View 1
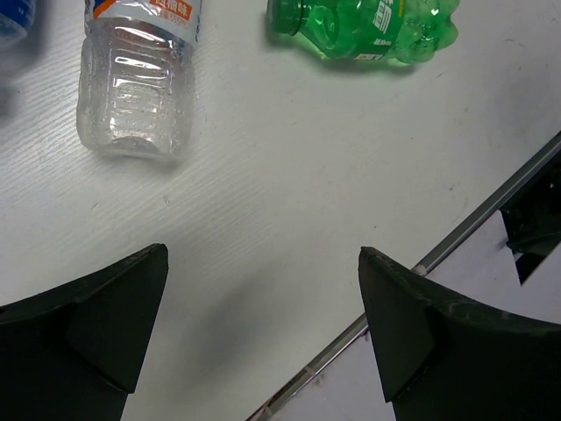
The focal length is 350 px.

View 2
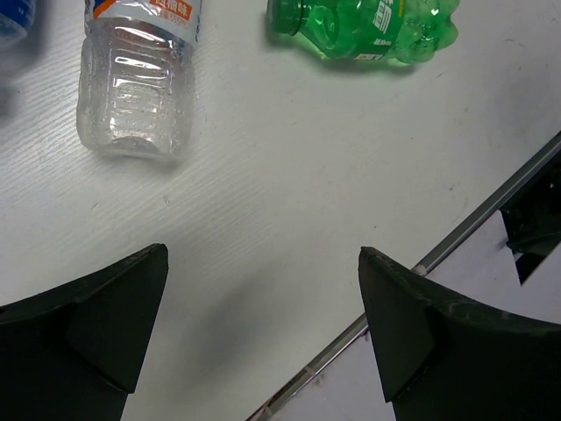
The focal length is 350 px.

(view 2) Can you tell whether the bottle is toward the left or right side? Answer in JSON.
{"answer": "right"}

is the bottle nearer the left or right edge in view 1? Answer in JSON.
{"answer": "right"}

